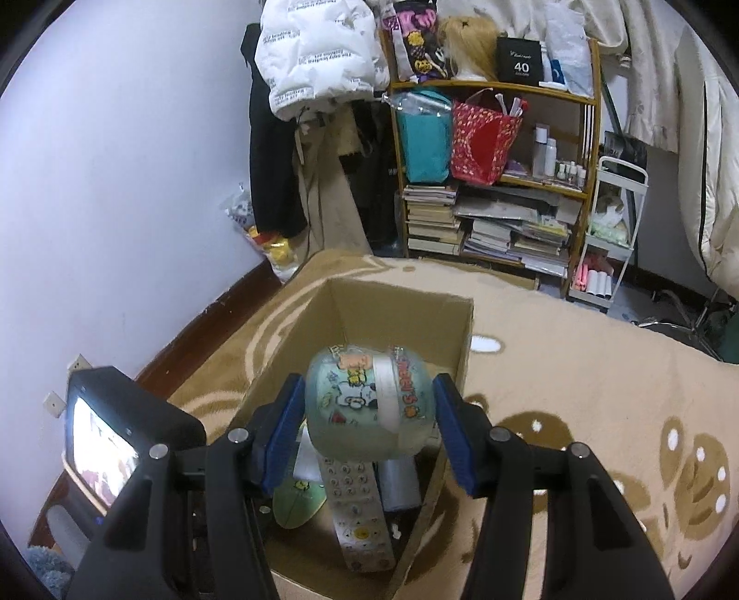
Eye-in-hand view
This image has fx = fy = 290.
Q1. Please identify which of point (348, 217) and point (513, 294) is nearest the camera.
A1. point (513, 294)

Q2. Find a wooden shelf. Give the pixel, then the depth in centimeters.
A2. (531, 184), 76.7 cm

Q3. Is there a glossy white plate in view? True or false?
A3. false

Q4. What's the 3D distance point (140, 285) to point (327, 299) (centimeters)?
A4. 95.4 cm

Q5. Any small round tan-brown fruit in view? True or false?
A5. false

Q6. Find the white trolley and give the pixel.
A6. (609, 240)

